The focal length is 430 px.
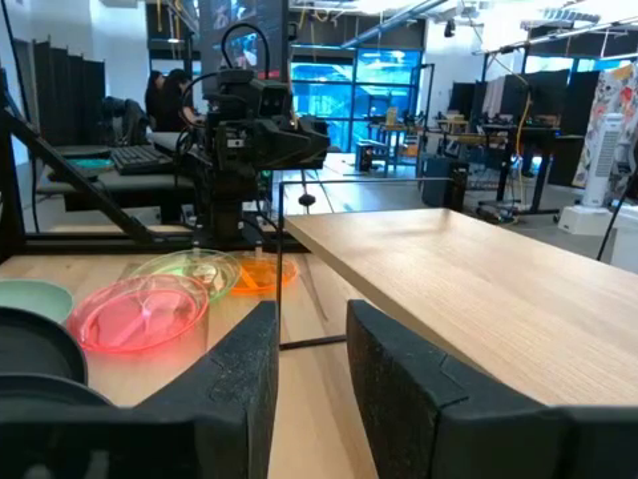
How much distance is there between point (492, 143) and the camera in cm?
484.6

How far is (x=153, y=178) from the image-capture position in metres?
1.042

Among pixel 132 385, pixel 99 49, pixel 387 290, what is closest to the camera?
pixel 387 290

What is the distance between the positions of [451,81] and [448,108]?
440 millimetres

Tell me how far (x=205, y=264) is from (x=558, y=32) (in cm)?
623.8

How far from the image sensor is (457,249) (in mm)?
368

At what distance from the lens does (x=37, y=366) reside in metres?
0.341

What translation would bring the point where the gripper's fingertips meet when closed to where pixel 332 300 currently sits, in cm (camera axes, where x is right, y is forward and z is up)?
(1.8, 49.4, -6.5)

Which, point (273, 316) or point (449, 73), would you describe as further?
point (449, 73)

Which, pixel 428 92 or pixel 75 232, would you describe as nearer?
pixel 75 232

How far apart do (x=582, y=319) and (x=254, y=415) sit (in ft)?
0.811

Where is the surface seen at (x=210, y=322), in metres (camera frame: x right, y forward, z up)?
(-0.132, 0.515, -0.101)

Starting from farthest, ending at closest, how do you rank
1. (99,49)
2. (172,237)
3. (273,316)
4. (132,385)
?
(99,49) > (172,237) > (132,385) > (273,316)

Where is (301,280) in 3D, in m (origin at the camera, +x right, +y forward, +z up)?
(-0.029, 0.665, -0.062)

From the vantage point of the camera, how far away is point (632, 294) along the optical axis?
297 mm

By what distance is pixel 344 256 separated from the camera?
0.327 meters

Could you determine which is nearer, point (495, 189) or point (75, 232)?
point (75, 232)

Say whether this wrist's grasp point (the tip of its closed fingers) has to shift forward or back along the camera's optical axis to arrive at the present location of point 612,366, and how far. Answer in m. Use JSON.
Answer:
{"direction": "forward", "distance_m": 0.098}

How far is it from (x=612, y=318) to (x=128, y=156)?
1.206 meters

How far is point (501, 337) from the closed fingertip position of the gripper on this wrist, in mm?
155

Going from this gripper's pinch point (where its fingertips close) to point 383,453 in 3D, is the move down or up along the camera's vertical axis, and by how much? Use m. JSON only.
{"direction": "down", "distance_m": 0.021}

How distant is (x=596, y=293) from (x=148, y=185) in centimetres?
92.9

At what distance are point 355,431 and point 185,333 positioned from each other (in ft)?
0.750

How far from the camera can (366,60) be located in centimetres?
549.2

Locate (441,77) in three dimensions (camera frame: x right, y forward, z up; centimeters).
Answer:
(155.0, 567.6, 205.8)

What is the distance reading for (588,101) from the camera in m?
4.775

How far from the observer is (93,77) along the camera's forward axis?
4.926 metres
